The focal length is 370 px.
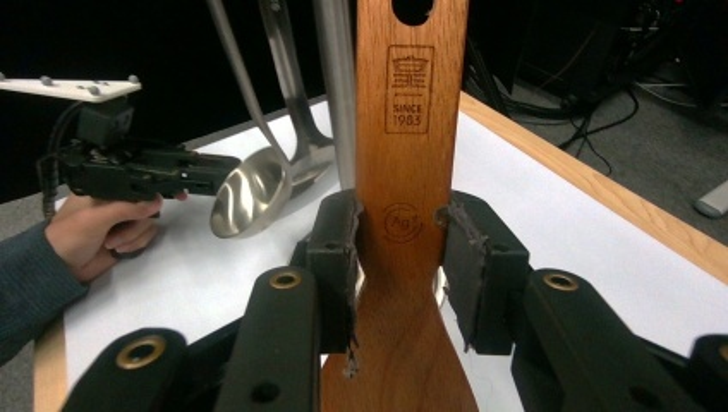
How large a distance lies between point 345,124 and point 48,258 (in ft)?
0.935

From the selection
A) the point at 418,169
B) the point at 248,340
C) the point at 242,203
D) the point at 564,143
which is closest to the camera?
the point at 248,340

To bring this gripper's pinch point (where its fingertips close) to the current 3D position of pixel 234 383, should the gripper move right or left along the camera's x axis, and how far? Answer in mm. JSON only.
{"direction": "left", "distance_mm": 25}

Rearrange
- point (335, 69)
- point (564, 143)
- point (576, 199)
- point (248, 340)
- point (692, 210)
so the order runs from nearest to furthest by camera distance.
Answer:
1. point (248, 340)
2. point (335, 69)
3. point (576, 199)
4. point (692, 210)
5. point (564, 143)

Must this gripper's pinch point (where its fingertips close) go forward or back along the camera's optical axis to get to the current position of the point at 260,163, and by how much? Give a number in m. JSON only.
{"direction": "forward", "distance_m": 0.152}

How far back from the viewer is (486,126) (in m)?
0.512

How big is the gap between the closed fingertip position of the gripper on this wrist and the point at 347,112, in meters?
0.120

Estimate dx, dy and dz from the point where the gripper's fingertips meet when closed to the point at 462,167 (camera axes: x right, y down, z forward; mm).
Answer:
(108, -54, 322)

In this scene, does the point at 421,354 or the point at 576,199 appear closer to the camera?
the point at 421,354

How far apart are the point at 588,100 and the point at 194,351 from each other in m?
1.747

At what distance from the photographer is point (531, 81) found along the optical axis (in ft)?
5.550

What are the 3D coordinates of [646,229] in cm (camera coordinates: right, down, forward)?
(29.2, 2.3, 38.0)

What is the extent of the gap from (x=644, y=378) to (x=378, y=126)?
68mm

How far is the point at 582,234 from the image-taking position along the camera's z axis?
1.173 feet

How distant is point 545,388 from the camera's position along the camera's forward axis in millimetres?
63

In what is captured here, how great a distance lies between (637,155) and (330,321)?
1647mm

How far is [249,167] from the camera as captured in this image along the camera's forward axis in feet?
0.874

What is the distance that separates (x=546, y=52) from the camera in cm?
149.6

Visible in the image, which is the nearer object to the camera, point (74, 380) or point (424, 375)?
point (424, 375)

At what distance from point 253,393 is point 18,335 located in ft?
1.267

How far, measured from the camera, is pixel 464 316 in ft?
0.270

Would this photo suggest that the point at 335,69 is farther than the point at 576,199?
No

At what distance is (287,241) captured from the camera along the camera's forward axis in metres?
0.376

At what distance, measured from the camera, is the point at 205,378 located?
6.1 cm

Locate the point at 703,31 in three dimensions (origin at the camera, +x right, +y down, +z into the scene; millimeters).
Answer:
(1340, -688, 1460)

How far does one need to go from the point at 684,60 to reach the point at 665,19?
0.221 m

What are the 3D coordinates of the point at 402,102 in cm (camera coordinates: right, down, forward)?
(1.0, -2.5, 8.8)
